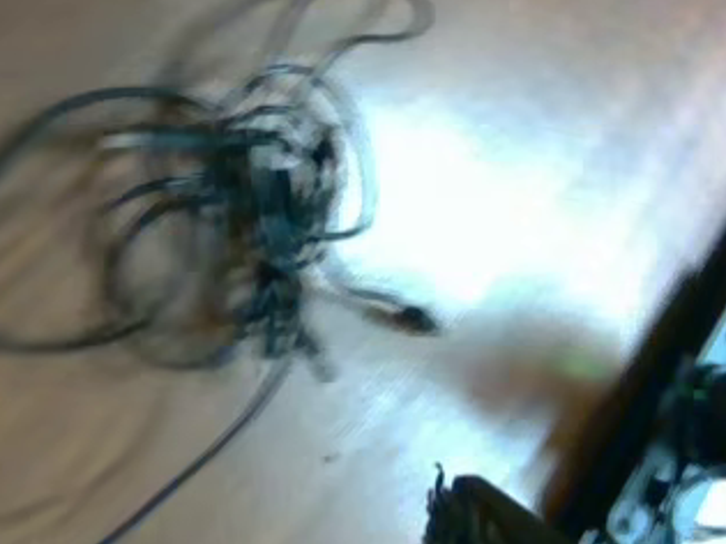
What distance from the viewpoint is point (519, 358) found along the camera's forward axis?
442 mm

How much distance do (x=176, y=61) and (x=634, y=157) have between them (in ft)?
1.017

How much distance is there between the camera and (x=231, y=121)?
0.320 meters

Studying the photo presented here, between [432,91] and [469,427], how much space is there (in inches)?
7.03

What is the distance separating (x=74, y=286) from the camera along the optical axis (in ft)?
0.923

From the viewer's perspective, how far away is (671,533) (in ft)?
1.585

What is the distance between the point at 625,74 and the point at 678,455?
229 millimetres

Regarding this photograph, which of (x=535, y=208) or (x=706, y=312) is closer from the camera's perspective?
(x=535, y=208)

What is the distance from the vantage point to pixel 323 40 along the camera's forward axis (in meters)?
0.349

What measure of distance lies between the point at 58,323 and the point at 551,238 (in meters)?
0.287

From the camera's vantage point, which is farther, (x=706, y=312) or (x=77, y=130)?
(x=706, y=312)

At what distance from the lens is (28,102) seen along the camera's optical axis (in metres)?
0.265

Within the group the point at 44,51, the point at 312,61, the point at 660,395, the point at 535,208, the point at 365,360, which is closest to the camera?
the point at 44,51

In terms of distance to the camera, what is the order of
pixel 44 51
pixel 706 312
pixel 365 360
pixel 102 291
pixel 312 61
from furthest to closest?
pixel 706 312 → pixel 365 360 → pixel 312 61 → pixel 102 291 → pixel 44 51

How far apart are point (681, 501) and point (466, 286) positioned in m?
0.195

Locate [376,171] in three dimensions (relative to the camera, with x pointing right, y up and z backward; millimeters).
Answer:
(5, 49, -372)

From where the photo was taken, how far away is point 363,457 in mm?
377

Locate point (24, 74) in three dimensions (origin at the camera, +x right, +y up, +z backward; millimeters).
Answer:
(-128, 75, -264)

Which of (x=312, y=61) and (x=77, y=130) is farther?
(x=312, y=61)

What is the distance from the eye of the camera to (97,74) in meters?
0.282

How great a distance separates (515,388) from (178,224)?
22.5 cm

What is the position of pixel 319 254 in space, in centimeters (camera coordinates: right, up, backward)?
(-2.2, 0.8, -35.3)

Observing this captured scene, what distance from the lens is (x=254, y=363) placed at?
0.335 meters
